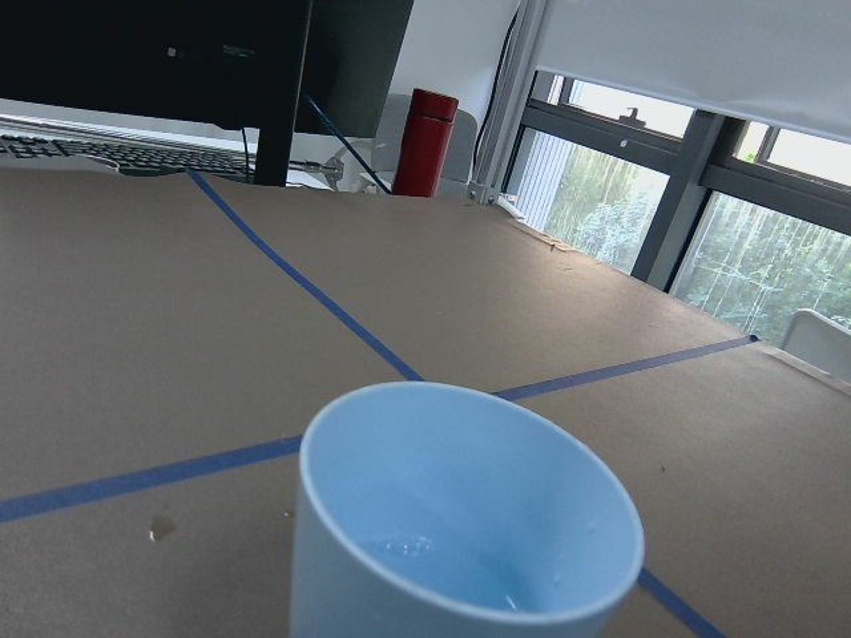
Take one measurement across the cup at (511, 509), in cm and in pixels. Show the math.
True size ≈ 7.7 cm
Endpoints: (298, 509), (634, 509)
Size in pixels = 634 − 298 = 336 px
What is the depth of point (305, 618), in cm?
13.6
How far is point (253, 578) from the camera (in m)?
0.201
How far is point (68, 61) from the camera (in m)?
0.576
